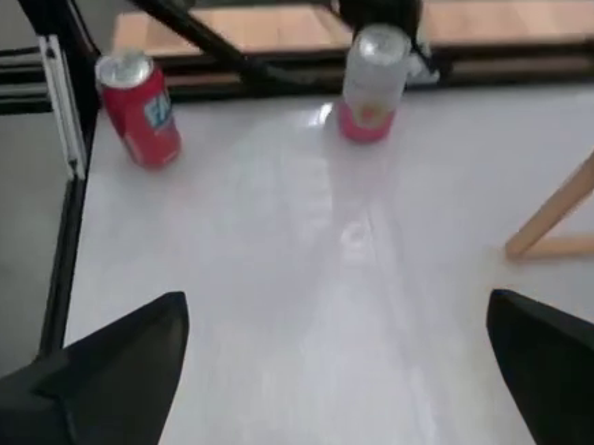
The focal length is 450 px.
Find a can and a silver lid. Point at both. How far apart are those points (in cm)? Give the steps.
Can: pixel (135, 96), depth: about 42.0 cm
Silver lid: pixel (123, 68), depth: about 41.7 cm
Gap in the image plane: about 2.8 cm
Depth gap = 42.0 - 41.7 = 0.3 cm
Straight-line distance = sqrt(gap in the image plane^2 + depth gap^2) = sqrt(2.8^2 + 0.3^2) = 2.8 cm
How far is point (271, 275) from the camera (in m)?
0.458
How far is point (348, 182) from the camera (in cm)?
51.5
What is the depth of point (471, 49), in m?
0.604
